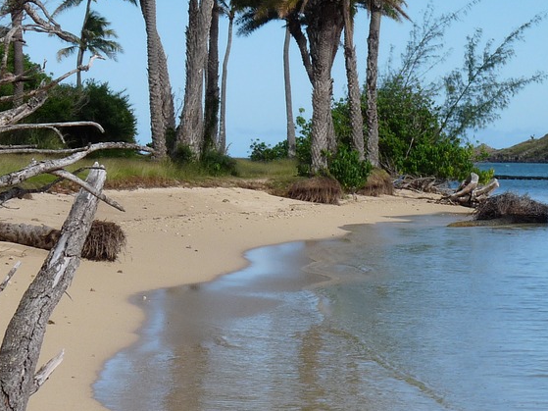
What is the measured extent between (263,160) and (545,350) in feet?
116

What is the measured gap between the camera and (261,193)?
104 feet

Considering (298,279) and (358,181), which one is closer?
(298,279)

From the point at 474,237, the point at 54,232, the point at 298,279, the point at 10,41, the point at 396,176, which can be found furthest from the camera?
the point at 396,176

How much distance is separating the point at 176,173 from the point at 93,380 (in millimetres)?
22725

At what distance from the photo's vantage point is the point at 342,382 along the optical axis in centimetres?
971

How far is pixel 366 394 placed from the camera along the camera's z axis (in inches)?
363

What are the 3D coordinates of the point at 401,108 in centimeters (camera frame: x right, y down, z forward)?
(541, -412, 4680)

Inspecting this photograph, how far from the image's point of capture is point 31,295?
140 inches

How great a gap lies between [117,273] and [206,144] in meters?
25.0

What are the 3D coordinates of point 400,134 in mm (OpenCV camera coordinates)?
(5355, -2987, 46726)

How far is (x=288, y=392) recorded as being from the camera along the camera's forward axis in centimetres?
908

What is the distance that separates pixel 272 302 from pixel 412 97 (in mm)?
33410

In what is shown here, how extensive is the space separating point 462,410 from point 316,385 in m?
1.32

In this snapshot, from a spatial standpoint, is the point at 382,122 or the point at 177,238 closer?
the point at 177,238

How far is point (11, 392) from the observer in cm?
356

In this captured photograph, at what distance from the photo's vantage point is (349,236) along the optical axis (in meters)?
25.8

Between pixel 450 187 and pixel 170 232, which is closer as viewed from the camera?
pixel 170 232

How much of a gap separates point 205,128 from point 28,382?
37643 mm

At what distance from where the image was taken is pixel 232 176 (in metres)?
34.8

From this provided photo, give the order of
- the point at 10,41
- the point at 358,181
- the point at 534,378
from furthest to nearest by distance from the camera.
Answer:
1. the point at 358,181
2. the point at 534,378
3. the point at 10,41

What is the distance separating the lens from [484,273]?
1922 cm

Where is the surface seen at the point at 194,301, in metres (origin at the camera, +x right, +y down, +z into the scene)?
(-0.97, 1.19, 14.13)
